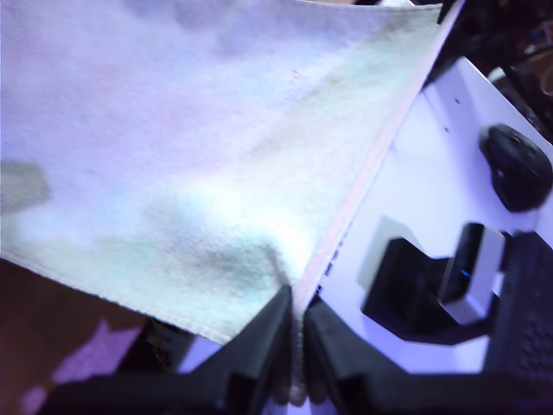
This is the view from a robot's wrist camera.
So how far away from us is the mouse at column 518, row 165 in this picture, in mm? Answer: around 494 millimeters
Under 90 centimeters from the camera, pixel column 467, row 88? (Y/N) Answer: Y
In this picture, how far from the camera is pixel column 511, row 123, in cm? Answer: around 55.1 centimeters
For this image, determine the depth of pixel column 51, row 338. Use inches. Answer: around 9.5 inches
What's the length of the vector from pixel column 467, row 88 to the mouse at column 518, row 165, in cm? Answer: around 11.9 centimeters
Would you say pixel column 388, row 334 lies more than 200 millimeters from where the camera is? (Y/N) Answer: Y
